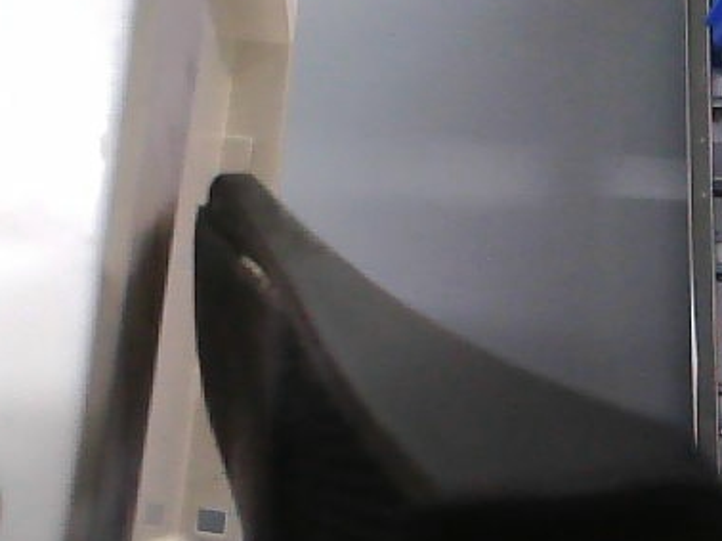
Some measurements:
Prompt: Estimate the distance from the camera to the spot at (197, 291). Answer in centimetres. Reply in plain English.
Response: 12.8 cm or so.

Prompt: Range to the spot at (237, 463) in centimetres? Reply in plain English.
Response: 10.8 cm from the camera.

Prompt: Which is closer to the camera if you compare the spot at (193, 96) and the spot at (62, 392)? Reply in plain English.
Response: The spot at (62, 392), it seems.

